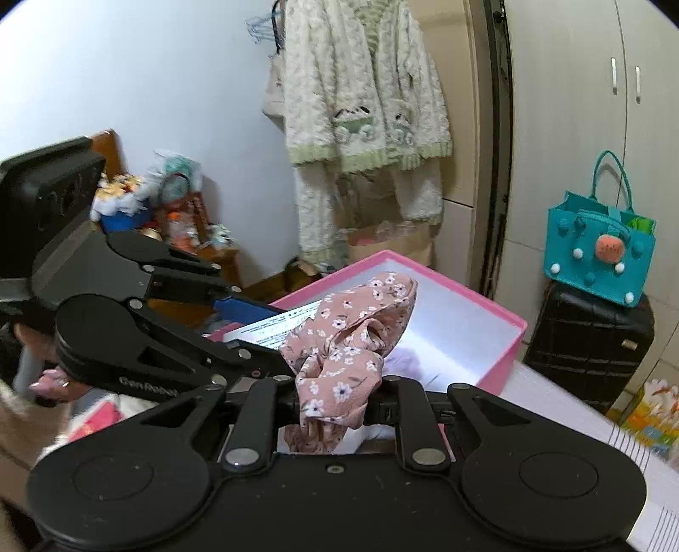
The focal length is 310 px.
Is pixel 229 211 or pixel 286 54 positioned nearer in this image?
pixel 286 54

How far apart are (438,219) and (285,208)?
74.2 cm

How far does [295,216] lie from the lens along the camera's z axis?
61.39 inches

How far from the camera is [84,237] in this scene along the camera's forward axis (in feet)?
0.48

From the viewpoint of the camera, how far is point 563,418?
0.899 feet

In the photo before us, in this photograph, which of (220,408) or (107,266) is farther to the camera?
(107,266)

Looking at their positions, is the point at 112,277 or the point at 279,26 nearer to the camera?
the point at 112,277

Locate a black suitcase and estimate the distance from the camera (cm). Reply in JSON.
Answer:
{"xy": [590, 344], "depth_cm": 61.2}

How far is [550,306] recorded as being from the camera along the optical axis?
2.237 ft

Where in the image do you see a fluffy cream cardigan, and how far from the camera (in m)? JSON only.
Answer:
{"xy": [365, 89], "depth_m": 0.748}

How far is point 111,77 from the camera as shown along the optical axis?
77.1 cm

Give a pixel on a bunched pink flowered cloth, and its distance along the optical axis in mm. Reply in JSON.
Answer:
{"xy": [352, 336], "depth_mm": 127}

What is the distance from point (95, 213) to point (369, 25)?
3.531 feet

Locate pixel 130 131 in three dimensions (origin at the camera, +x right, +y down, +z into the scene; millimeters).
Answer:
(-801, -647, 937)

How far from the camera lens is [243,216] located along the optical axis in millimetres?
1408

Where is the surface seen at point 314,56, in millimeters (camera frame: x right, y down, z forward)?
(-50, -630, 660)

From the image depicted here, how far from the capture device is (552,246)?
64.5cm

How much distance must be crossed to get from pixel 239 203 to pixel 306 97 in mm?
754

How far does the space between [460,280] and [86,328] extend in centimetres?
132.5

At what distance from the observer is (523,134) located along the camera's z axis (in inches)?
27.56

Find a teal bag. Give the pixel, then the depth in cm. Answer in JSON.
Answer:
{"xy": [601, 251], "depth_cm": 51.5}
